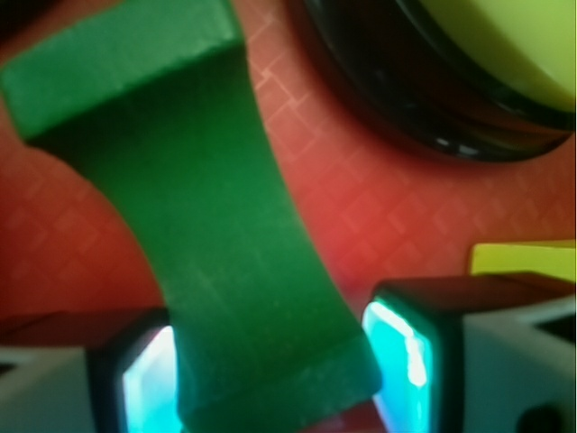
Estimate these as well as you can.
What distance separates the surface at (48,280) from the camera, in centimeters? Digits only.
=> 6.9
